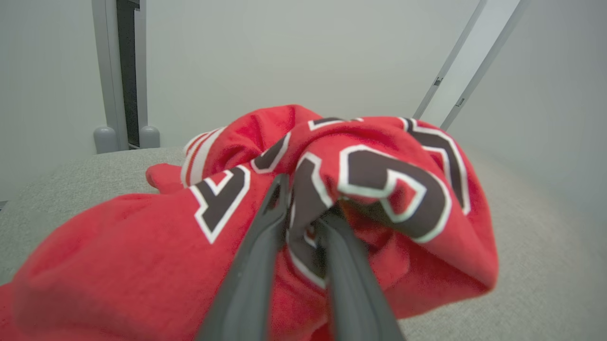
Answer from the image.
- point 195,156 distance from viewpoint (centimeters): 12.5
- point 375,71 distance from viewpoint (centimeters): 77.2
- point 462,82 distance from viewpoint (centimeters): 84.4
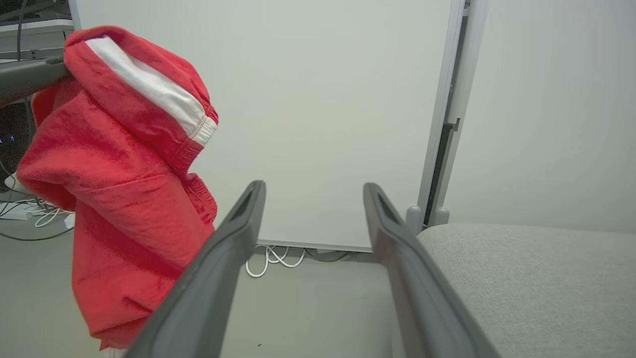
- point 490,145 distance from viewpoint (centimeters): 63.8
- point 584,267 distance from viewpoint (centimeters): 31.8
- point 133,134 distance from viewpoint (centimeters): 17.3
